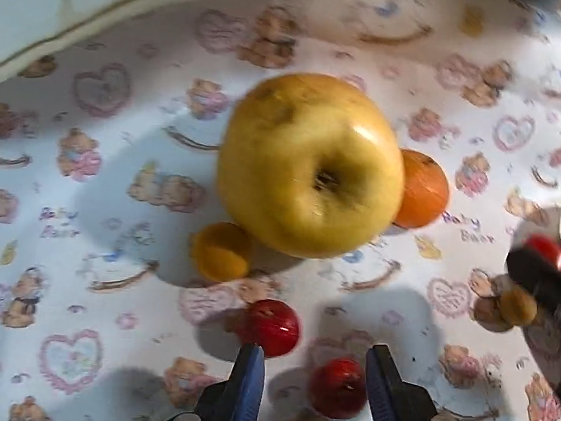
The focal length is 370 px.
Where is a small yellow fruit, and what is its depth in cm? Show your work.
Location: (221, 250)
Opposite edges: (190, 252), (251, 252)
Span in pixels = 251 − 190 = 61 px
Actual span ≈ 2.9 cm
Depth = focal length × actual span ÷ span in pixels = 370 × 2.9 ÷ 61 = 17.6 cm
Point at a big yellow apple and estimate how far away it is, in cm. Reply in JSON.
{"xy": [310, 174], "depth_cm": 14.2}
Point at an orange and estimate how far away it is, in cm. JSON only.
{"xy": [426, 182], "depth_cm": 19.6}
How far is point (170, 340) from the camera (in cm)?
15.8
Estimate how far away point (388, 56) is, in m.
0.172
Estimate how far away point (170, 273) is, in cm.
17.8
